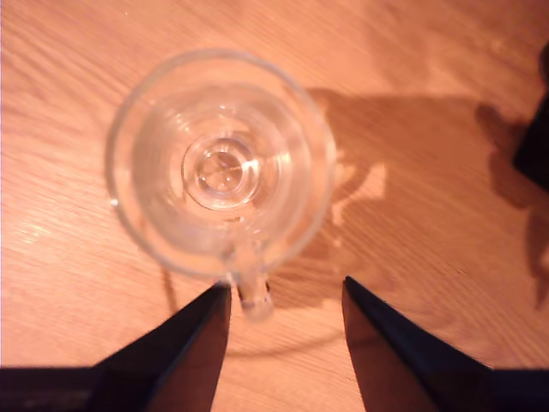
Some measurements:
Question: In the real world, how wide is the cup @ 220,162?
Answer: Close to 5.0 inches.

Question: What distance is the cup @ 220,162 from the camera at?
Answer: 8.6 inches or so.

